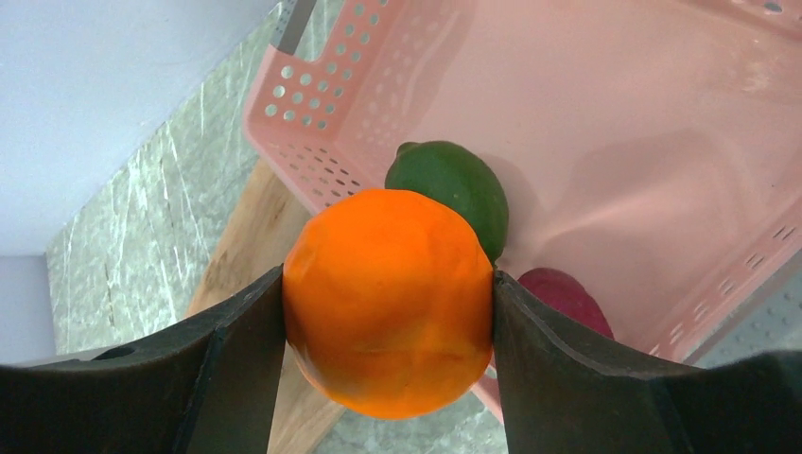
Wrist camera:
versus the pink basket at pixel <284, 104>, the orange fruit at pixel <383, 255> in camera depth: closer
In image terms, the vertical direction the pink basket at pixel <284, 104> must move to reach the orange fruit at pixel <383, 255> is down.
